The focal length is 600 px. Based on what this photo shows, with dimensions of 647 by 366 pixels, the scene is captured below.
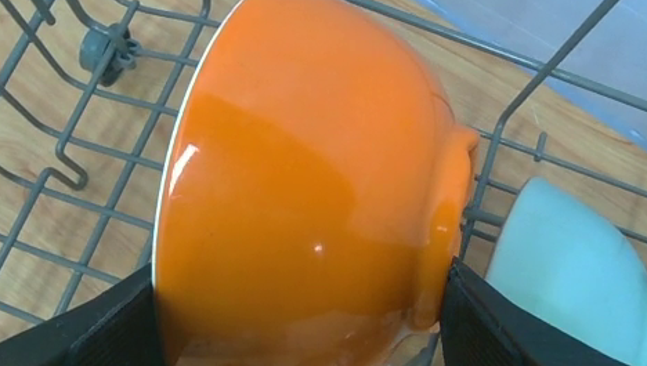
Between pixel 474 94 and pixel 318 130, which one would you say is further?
pixel 474 94

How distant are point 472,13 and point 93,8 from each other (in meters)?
0.24

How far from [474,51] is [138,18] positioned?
21.4 centimetres

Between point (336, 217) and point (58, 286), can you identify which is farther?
point (58, 286)

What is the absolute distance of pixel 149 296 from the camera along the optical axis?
0.393 feet

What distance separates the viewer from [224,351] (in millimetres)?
121

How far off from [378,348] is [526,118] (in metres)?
0.27

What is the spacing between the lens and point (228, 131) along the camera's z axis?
114mm

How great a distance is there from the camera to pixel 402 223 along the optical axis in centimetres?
12.3

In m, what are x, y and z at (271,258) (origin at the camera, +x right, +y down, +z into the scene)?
(-0.010, 0.014, 0.113)

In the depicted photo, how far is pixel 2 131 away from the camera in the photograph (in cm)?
34.7

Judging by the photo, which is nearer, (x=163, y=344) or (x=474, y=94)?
(x=163, y=344)

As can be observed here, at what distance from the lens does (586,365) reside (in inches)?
3.19

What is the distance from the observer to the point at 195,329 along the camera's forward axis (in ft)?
0.39

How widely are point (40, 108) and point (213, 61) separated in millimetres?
275

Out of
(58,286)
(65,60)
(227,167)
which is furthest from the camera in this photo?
(65,60)

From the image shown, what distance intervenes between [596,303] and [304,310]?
127 mm

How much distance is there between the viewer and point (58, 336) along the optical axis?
9.3 centimetres

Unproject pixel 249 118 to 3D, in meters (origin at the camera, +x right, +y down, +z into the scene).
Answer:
(-0.014, -0.012, 0.115)

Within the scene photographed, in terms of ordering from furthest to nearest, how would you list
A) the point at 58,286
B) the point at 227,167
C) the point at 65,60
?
1. the point at 65,60
2. the point at 58,286
3. the point at 227,167

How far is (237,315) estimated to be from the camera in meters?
0.12

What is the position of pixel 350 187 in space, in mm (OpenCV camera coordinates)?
(5, 1, 117)
